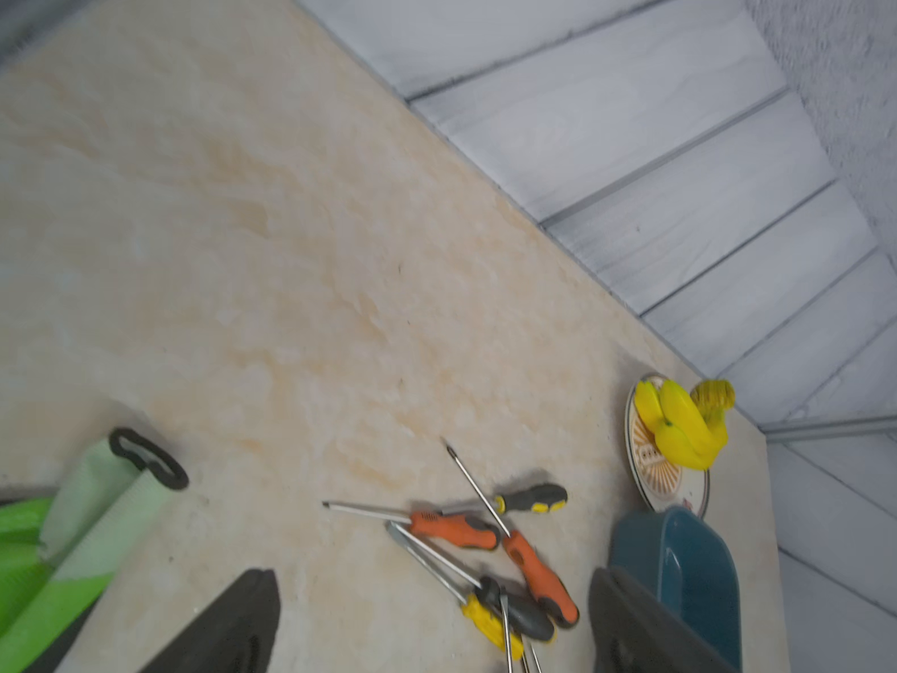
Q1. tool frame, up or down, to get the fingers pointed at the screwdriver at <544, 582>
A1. Shift down.

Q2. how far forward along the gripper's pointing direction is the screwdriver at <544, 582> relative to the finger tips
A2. 162 mm or so.

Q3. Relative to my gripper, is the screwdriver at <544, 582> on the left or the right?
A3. Easy: right.

